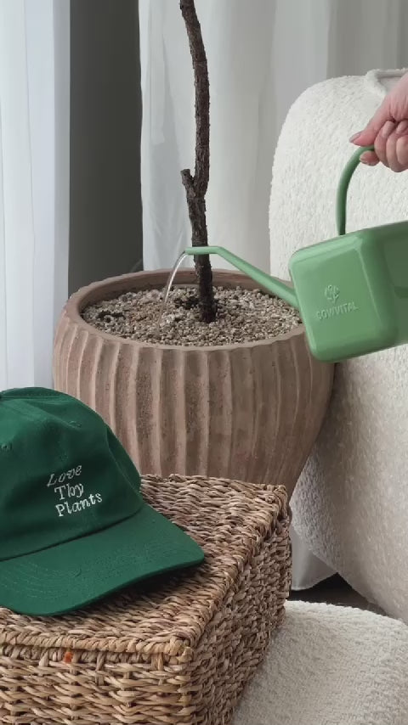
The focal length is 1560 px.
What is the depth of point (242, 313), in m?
2.589
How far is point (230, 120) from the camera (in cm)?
286.5
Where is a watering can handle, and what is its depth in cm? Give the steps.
Pixel: (345, 188)
Edges: (337, 233), (358, 148)
Size in the image = sqrt((358 - 337)**2 + (233 - 148)**2) = 88 px
Real size ~ 10.2 cm
Distance = focal length * real size / size in the image = 1560 * 10.2 / 88 = 180.8 cm
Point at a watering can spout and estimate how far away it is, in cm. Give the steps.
Pixel: (251, 272)
Edges: (189, 247), (297, 298)
Size in the image = sqrt((297 - 189)**2 + (298 - 247)**2) = 119 px
Real size ~ 15.3 cm
Distance = focal length * real size / size in the image = 1560 * 15.3 / 119 = 200.6 cm
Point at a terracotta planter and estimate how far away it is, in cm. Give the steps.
Pixel: (196, 392)
Edges: (56, 344), (316, 433)
Size in the image = sqrt((316 - 56)**2 + (433 - 344)**2) = 275 px
Real size ~ 42.2 cm
Distance = focal length * real size / size in the image = 1560 * 42.2 / 275 = 239.4 cm
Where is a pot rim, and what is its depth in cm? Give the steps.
Pixel: (151, 275)
Edges: (68, 299), (303, 324)
Size in the image = sqrt((303 - 68)**2 + (324 - 299)**2) = 236 px
Real size ~ 39.7 cm
Distance = focal length * real size / size in the image = 1560 * 39.7 / 236 = 262.4 cm
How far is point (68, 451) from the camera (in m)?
1.885
